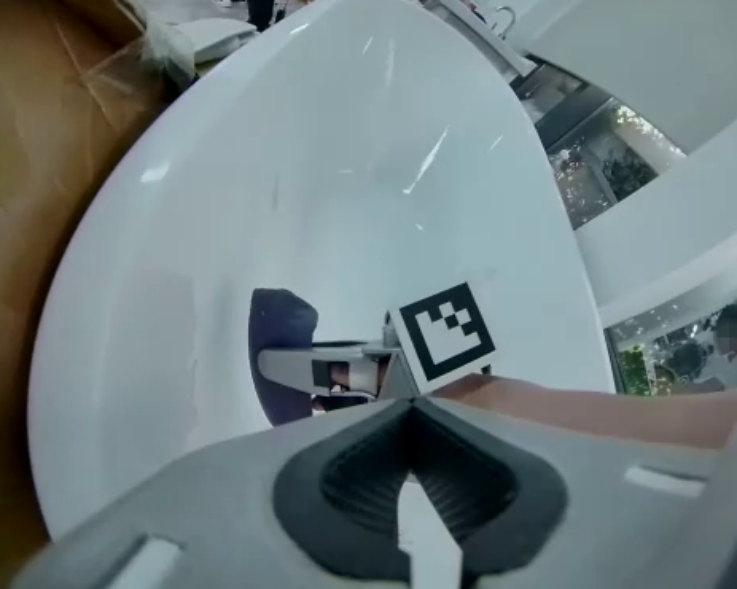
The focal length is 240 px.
How far is the cloth at (282, 319) from where the picture was taken, in centimeters? Round it.
=> approx. 22 centimetres
Please tell me the depth of point (635, 292) as seen from the camera. In centimeters, please. Round it.
=> approx. 31 centimetres
Work out which of point (424, 338) and point (564, 274) is closer to the camera.
=> point (424, 338)
Estimate how far from the lens point (457, 293) is. In centimeters, please. Round it.
=> approx. 15 centimetres
What's farther from the viewpoint: point (538, 144) or point (599, 320)?
=> point (538, 144)
Using depth, how far is the cloth at (282, 319) from point (564, 274), in centimeters? Round it.
=> approx. 52 centimetres
Depth reading at point (376, 274), in centimeters? Round it.
=> approx. 68 centimetres
